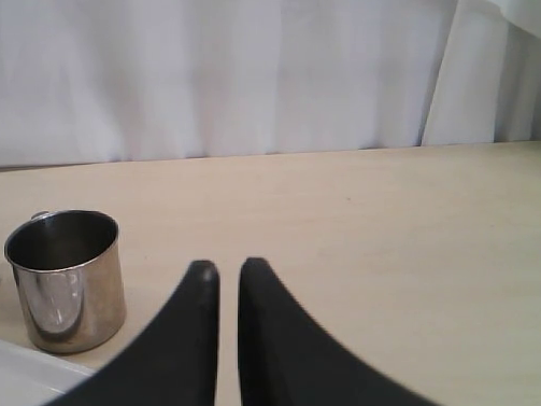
Let's figure out how wide the table mug is. -> ~3 inches
wondering how long the table mug is -> ~4 inches
What distance separates the table mug from the camera? -> ~15 inches
